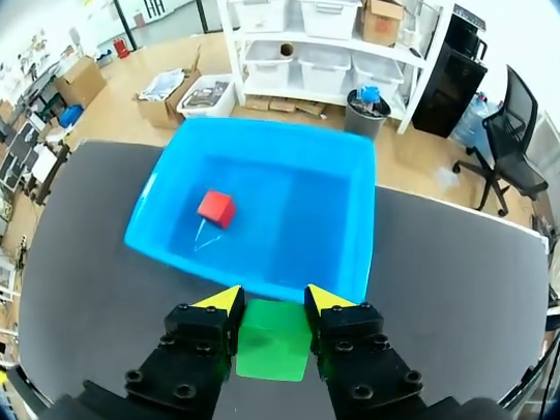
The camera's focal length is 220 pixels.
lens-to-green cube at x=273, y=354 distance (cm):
8.5
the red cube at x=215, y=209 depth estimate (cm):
22.7
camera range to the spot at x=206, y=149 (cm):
27.6
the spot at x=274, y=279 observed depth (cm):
22.1
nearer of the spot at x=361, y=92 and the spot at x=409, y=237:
spot at x=409, y=237
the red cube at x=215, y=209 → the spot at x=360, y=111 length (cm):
106.9
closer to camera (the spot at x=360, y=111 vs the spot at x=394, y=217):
spot at x=394, y=217
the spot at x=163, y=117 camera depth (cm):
124.4
